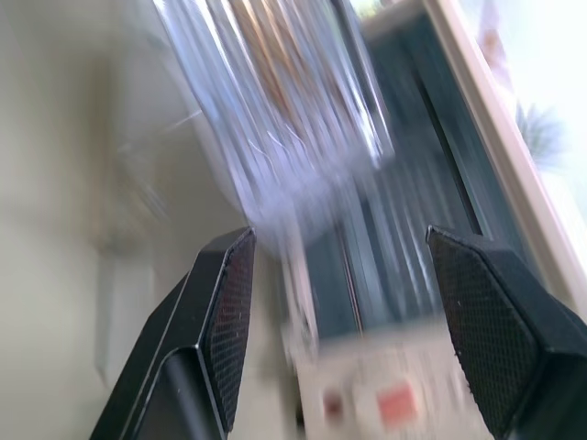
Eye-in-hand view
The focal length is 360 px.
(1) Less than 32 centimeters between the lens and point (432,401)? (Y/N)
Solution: Y
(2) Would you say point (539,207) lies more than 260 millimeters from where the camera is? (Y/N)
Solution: N
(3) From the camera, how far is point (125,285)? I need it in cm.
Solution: 18.4 centimeters, roughly.
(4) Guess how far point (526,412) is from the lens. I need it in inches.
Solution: Point (526,412) sits about 2.5 inches away.
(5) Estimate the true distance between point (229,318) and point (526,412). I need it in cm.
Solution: Just about 5.6 centimeters.
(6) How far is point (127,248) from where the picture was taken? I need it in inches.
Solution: About 7.6 inches from the camera.
